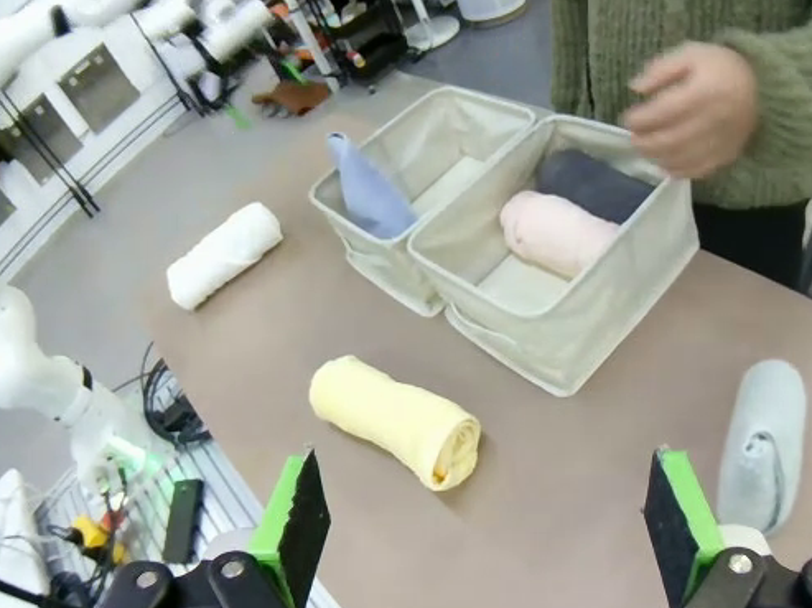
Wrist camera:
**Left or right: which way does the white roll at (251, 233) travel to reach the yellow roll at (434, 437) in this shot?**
right

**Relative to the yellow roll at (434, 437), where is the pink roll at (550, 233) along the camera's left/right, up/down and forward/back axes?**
0.130 metres right, 0.214 metres up and 0.127 metres forward

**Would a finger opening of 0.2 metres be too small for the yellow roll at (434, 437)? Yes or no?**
no

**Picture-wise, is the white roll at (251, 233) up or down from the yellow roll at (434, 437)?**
up

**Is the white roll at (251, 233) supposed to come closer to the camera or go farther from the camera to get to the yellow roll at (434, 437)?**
closer

